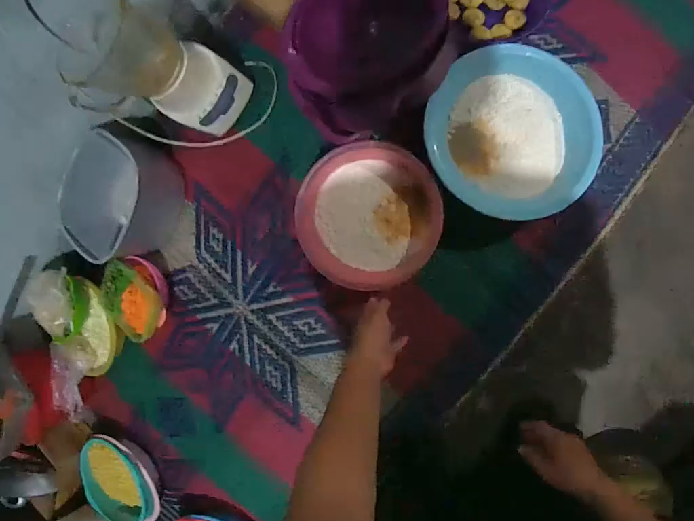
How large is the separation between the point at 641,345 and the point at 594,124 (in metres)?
0.46

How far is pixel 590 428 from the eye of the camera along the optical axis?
0.73 metres

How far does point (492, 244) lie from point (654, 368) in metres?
0.46

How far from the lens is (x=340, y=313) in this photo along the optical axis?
81.2cm

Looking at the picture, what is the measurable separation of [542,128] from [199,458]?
104.6 cm

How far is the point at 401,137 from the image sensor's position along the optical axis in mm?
657

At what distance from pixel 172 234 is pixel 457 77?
2.145ft

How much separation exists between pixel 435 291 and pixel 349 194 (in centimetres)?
23.0

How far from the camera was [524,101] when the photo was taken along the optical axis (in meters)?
0.63

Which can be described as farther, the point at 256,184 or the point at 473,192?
the point at 256,184

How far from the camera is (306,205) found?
2.385ft

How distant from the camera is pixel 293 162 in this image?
810 mm

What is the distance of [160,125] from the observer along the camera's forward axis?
76.8 centimetres

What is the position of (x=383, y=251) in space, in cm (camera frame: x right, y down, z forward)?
(6.4, -1.5, 73.2)

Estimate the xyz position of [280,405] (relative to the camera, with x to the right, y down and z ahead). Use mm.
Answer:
(-148, 304, 847)

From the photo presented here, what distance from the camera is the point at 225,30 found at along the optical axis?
0.80 meters

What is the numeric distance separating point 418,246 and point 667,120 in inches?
22.13

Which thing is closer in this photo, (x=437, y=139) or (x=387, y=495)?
(x=437, y=139)

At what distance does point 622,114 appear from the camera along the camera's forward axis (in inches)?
25.00

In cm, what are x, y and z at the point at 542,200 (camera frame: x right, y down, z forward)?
(32.3, -10.2, 63.9)

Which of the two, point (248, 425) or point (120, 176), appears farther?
point (248, 425)
